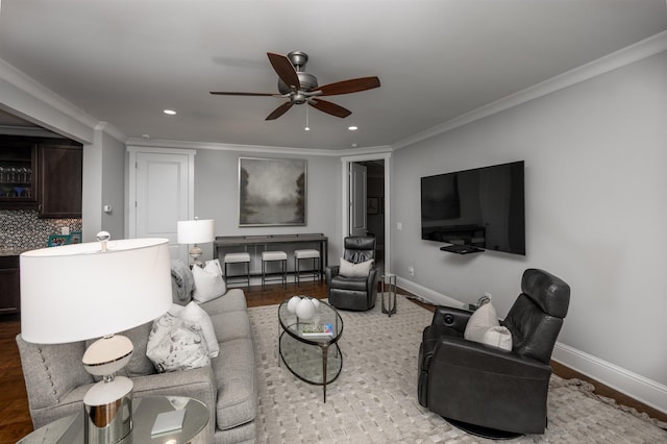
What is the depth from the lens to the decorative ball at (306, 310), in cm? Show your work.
Edges: (306, 297), (306, 320)
Real size across the line of sight: about 19.0 cm
Size in the image = 320 - 297 = 23 px
Focal length: about 300 px
Depth = focal length * real size / size in the image = 300 * 19.0 / 23 = 247.8 cm
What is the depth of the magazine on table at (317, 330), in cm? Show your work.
Edges: (302, 329), (333, 329)
Real size across the line of sight: about 24.8 cm
Size in the image = 333 - 302 = 31 px
Depth = focal length * real size / size in the image = 300 * 24.8 / 31 = 240.0 cm
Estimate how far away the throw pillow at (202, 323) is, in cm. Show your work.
Edges: (182, 306), (218, 355)
Real size across the line of sight: about 38.3 cm
Size in the image = sqrt((218 - 182)^2 + (355 - 306)^2) = 61 px
Depth = focal length * real size / size in the image = 300 * 38.3 / 61 = 188.4 cm
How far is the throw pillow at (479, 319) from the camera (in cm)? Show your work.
Edges: (464, 339), (495, 310)
Real size across the line of sight: about 29.1 cm
Size in the image = sqrt((495 - 464)^2 + (339 - 310)^2) = 42 px
Depth = focal length * real size / size in the image = 300 * 29.1 / 42 = 207.9 cm
